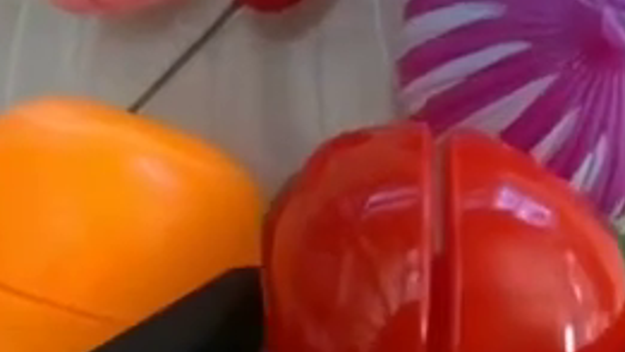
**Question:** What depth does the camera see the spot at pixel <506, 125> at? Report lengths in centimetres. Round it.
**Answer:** 11 cm.

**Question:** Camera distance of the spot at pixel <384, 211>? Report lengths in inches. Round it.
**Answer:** 3 in.

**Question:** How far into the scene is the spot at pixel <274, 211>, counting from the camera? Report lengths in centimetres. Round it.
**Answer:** 10 cm.

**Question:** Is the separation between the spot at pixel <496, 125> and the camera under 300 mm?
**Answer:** Yes.

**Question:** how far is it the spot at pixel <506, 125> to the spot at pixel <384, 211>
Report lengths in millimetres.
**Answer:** 31 mm.

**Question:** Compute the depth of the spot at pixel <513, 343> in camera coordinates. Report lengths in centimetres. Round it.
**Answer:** 8 cm.

